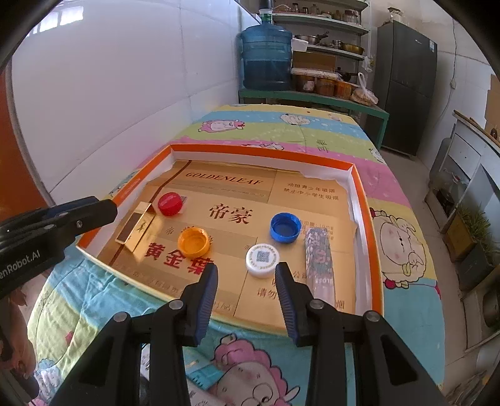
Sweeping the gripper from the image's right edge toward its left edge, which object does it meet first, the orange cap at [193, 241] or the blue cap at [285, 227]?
the blue cap
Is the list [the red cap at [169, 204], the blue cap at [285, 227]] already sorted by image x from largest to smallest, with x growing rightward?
no
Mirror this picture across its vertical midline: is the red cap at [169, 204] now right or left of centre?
right
